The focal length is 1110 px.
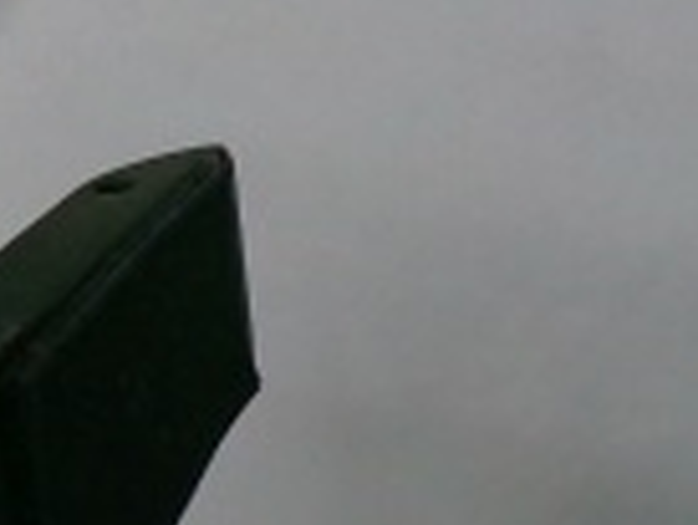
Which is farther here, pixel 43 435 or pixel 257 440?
pixel 257 440

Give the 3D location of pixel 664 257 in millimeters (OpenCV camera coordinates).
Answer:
(44, 0, 152)

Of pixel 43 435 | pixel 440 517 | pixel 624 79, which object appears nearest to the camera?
pixel 43 435

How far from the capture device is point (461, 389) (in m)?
0.15

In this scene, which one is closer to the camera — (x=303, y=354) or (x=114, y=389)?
(x=114, y=389)

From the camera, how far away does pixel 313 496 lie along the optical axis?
14.6cm

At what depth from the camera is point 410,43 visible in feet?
0.59

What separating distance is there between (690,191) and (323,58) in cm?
6.3

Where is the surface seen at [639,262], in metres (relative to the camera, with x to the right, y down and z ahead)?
(0.040, 0.000, 0.152)

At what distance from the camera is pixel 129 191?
92 millimetres

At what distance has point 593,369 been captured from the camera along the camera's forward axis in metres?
0.15

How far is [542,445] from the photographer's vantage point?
0.14m

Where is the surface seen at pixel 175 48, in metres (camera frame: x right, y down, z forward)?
(-0.027, -0.035, 0.188)

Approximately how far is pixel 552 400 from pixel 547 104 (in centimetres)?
4.9

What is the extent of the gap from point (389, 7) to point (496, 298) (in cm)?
5.8

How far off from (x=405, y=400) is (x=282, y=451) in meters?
0.02

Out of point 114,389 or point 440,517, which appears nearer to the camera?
point 114,389

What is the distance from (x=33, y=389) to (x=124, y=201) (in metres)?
0.02

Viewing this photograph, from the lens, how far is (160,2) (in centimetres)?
19.4

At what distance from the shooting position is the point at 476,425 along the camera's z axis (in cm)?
14.6

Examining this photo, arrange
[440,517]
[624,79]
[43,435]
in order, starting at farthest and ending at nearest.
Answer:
1. [624,79]
2. [440,517]
3. [43,435]

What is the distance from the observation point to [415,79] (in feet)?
0.58

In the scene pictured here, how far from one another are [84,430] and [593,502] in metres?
0.08
